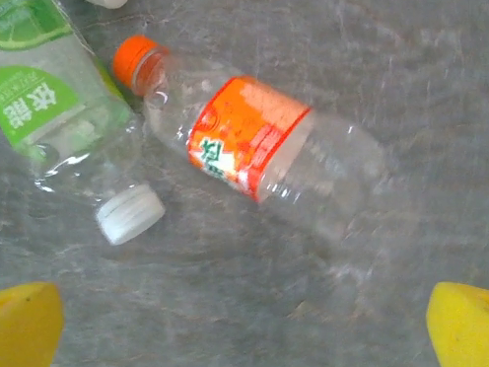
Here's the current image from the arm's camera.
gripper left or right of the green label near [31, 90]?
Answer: right
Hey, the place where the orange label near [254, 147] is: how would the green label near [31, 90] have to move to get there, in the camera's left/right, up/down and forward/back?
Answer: 10.8 cm to the right, 2.8 cm down, 1.0 cm back
